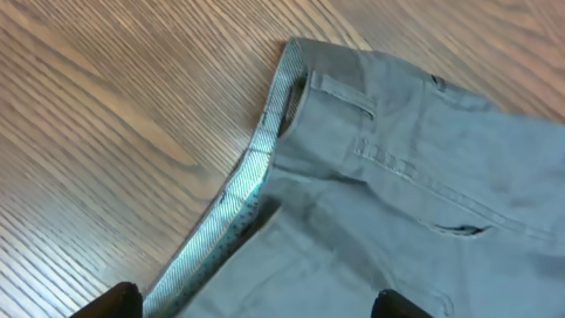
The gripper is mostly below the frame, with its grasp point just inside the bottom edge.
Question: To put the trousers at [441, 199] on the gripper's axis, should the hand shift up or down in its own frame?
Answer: down

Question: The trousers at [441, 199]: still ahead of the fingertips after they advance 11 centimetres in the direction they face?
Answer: yes

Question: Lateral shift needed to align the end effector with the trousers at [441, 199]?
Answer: 5.9 inches to the right

